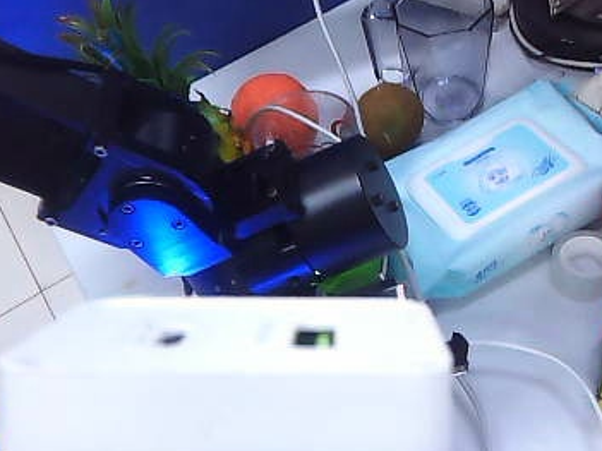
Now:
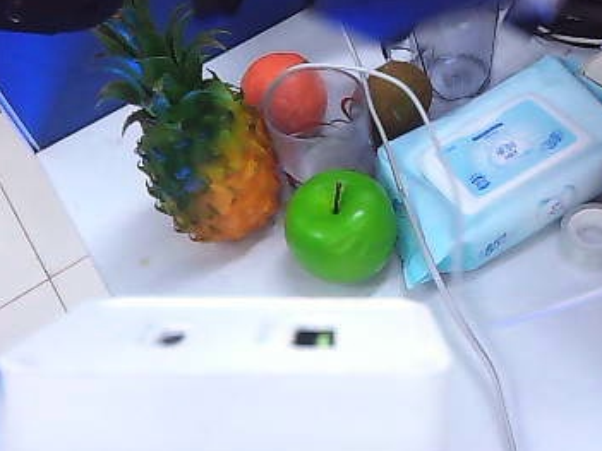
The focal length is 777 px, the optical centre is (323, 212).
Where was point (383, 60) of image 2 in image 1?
[374, 82]
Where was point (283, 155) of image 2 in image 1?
hidden
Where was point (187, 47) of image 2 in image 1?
[174, 69]
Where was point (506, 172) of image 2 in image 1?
[497, 198]
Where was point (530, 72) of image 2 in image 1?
[523, 96]
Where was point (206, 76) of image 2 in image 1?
[194, 97]
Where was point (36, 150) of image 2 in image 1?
hidden
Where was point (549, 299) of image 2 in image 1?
[540, 328]
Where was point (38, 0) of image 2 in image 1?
moved
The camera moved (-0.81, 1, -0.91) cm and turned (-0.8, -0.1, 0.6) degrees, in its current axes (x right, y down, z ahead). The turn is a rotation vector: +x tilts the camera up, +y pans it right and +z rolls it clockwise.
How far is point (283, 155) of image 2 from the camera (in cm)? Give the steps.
Same point in image 1: hidden, so can't triangulate
Depth by eye ≈ 61.8 cm
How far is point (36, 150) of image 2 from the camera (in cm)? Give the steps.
Same point in image 1: hidden, so can't triangulate
Depth by eye ≈ 73.9 cm
